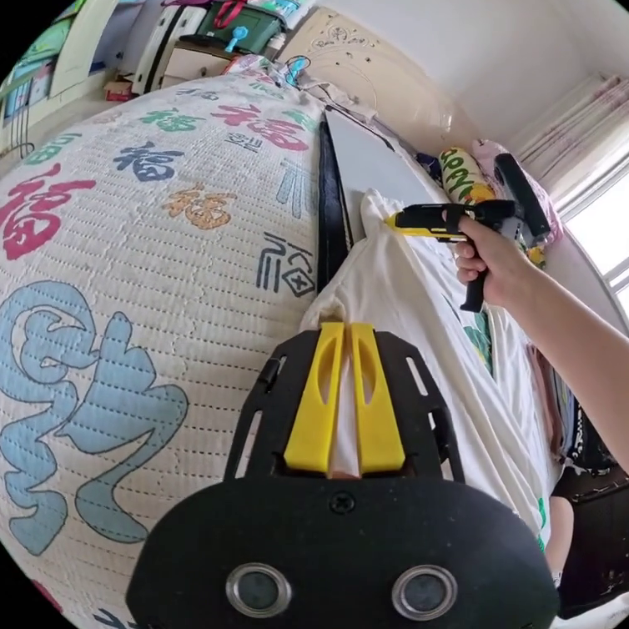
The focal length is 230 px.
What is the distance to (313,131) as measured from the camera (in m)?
0.729

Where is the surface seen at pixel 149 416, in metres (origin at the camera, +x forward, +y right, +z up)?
(0.159, -0.140, -0.082)

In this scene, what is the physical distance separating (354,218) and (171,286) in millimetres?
344

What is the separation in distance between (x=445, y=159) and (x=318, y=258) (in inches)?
97.80

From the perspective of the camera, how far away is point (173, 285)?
22.2 cm

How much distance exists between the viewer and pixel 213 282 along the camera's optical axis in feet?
0.808

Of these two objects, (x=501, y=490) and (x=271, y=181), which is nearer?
(x=501, y=490)

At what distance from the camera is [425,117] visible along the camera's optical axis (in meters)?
1.809

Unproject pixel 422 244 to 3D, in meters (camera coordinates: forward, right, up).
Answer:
(0.549, 0.275, 0.183)

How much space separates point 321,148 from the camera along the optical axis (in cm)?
61.9

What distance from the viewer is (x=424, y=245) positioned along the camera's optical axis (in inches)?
21.76

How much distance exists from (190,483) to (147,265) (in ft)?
0.691

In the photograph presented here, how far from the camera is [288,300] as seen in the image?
0.923ft

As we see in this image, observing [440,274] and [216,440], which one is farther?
[440,274]

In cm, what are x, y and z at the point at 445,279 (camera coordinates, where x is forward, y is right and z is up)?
(51.5, 32.1, 8.8)

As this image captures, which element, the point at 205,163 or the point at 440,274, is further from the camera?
the point at 440,274

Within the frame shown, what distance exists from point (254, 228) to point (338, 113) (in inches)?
61.75

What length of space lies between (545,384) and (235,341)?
121.0cm

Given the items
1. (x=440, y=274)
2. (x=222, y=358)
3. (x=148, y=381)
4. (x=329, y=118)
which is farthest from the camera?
(x=329, y=118)

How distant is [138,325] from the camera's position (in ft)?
0.618

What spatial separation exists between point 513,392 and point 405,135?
2.722 metres

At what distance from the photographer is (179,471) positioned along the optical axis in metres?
0.148

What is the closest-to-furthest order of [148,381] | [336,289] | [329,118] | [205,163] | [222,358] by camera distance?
[148,381]
[222,358]
[336,289]
[205,163]
[329,118]
